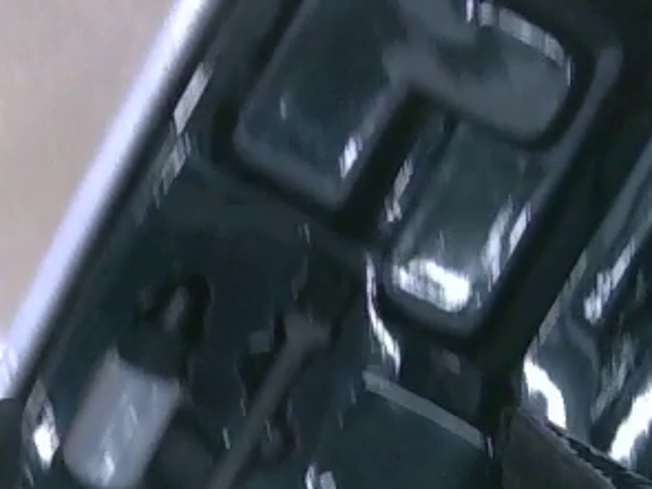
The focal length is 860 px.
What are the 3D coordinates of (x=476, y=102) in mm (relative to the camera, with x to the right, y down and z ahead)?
(40, -38, 234)

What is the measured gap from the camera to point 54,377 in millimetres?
210

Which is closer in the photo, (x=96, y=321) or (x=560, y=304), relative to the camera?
(x=96, y=321)

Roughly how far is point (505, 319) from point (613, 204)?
1.63 inches

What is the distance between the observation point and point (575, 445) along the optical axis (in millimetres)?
122

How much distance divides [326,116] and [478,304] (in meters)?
0.065

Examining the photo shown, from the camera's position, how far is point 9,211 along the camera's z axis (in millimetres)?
260

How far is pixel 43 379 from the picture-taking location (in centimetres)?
20.9

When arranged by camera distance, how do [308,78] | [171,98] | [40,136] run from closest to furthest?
[171,98] → [308,78] → [40,136]

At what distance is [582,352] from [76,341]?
0.432 feet

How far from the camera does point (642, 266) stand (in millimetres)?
229

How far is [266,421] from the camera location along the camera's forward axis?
217 millimetres

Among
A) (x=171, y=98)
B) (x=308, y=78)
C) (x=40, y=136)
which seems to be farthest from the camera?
(x=40, y=136)

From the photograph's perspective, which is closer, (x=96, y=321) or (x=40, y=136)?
(x=96, y=321)

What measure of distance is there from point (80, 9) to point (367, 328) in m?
0.129

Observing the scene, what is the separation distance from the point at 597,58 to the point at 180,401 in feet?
0.464

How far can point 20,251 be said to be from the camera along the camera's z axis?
0.261m

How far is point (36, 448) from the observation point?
0.211 m

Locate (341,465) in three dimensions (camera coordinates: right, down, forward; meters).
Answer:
(0.004, 0.058, 0.224)

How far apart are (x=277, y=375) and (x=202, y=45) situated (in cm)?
8.2

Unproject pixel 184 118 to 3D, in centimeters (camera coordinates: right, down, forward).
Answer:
(-3.4, -3.0, 20.9)

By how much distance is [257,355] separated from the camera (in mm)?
215
